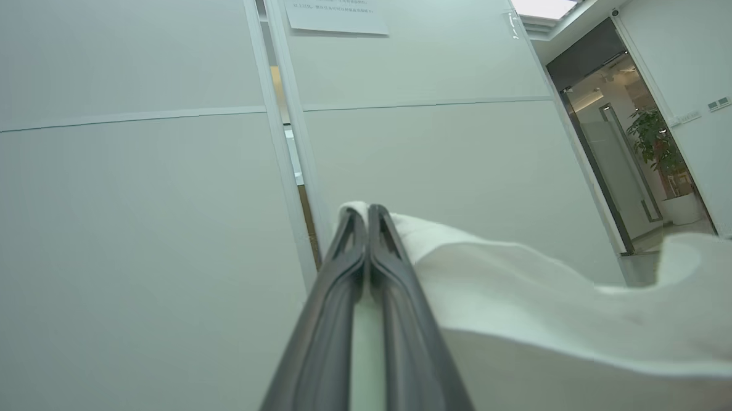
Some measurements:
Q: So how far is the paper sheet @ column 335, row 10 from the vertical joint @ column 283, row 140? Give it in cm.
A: 46.6 centimeters
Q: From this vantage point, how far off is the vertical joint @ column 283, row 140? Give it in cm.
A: 69.7 centimeters
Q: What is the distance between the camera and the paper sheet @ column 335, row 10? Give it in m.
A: 0.860 meters
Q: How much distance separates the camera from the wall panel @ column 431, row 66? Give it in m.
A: 0.941 meters
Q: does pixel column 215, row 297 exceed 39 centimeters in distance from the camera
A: yes
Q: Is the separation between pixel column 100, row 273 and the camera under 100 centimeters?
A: yes
